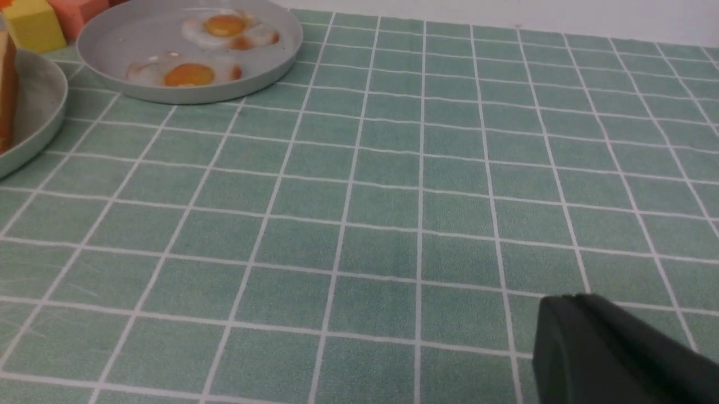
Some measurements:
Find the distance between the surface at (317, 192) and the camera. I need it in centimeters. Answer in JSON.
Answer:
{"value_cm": 33.8}
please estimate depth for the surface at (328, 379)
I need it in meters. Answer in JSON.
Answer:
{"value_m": 0.242}
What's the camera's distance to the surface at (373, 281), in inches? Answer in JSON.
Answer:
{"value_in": 11.3}
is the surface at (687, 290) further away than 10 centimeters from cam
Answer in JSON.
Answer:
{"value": true}
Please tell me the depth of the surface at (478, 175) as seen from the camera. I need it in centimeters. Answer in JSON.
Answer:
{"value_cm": 36.2}
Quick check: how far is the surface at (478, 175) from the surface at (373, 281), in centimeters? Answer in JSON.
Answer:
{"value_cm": 12.5}
